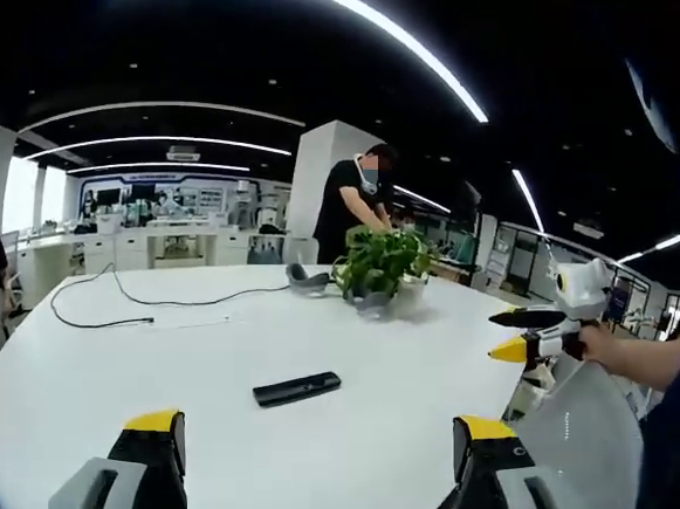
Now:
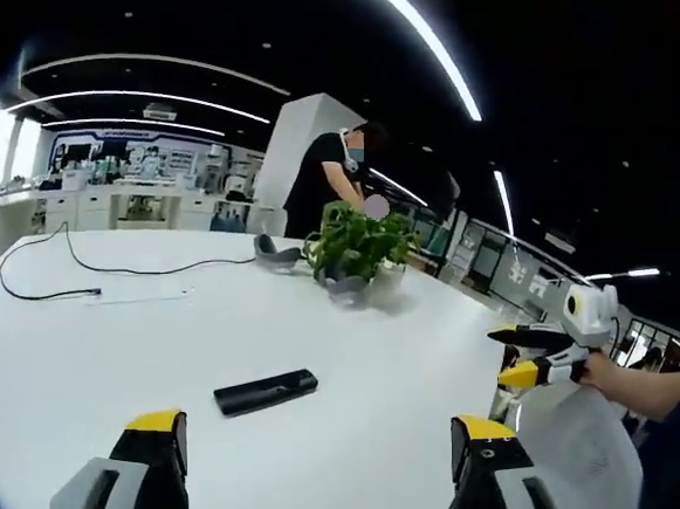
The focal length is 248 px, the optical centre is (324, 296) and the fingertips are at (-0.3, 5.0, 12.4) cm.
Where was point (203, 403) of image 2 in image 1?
[242, 399]
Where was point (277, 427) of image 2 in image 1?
[304, 416]
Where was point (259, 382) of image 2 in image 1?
[290, 382]
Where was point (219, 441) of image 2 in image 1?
[250, 432]
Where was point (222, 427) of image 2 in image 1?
[256, 418]
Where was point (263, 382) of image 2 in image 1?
[294, 381]
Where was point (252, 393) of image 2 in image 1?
[283, 391]
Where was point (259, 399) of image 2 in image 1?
[289, 395]
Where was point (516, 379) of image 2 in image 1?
[504, 354]
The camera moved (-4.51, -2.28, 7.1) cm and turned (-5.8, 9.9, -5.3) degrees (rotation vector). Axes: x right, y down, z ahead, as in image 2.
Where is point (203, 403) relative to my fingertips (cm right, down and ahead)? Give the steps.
Same point in image 1: (242, 399)
Lens distortion: too large to triangulate
Estimated depth ≈ 25.9 cm
Right of the camera ≈ -14.9 cm
Down from the camera ≈ 13.1 cm
Offset = (right, down, depth) − fingertips = (-14.9, 13.1, 25.9) − (-0.3, 5.0, 12.4) = (-14.6, 8.1, 13.5) cm
Is that point where the fingertips would close? no
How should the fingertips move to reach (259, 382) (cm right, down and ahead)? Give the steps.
Same point in image 1: (290, 382)
Lens distortion: small
Without the rotation = (290, 382) rotated by (5.8, -9.9, 5.3) degrees = (240, 352)
Shift in y = 352 − 382 = -30 px
Pixels from centre = 352 − 296 = 56 px
Depth = (focal length × move down − pixels from centre × move ahead) / shift = (248 × (-2.28) − 56 × 7.1) / (-30) = (-565.44 − 397.6) / (-30) = -963.04 / (-30) = 32.1 cm
Right of the camera ≈ -9.0 cm
Down from the camera ≈ 11.9 cm
Offset = (right, down, depth) − fingertips = (-9.0, 11.9, 32.1) − (-0.3, 5.0, 12.4) = (-8.7, 6.9, 19.7) cm
Is that point where the fingertips would close? no
